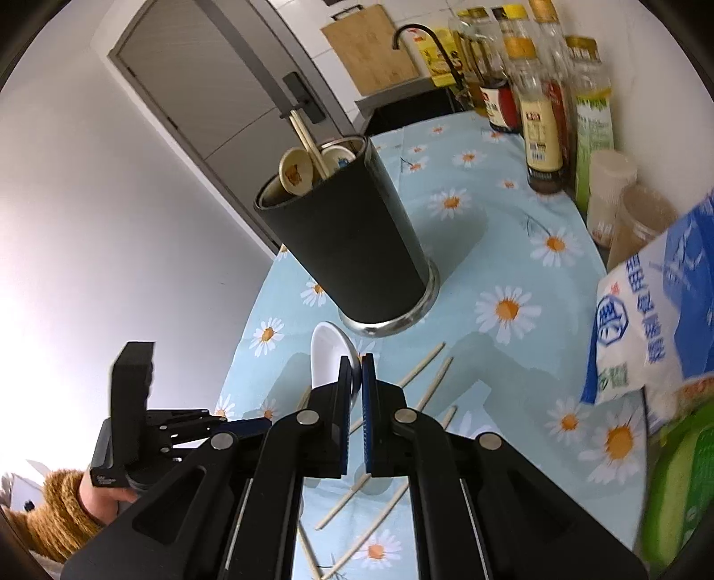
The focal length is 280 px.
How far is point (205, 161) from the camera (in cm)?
129.4
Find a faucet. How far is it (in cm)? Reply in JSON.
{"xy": [457, 75], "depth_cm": 66.0}
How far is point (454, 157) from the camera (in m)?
0.413
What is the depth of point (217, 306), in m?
1.463
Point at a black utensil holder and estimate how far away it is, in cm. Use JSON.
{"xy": [350, 232], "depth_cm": 19.0}
